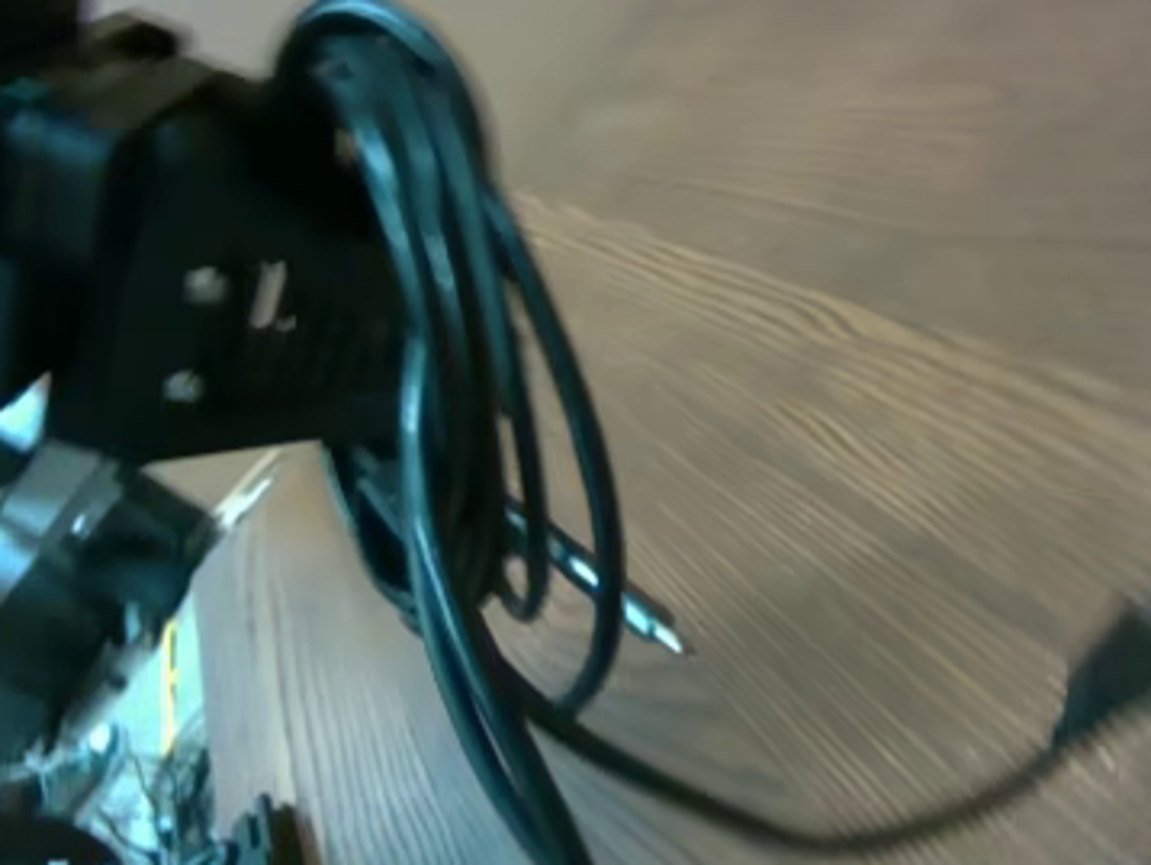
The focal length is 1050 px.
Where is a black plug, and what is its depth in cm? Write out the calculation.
Pixel: (1123, 676)
Edge pixels: (1087, 654), (1149, 706)
Apparent size = √((1149 − 1087)² + (706 − 654)²) = 81 px
Real size ≈ 2.1 cm
Distance from the camera = focal length × real size ÷ apparent size = 1050 × 2.1 ÷ 81 = 27.2 cm
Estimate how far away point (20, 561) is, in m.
3.498
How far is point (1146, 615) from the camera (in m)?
0.282
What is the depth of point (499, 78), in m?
0.847
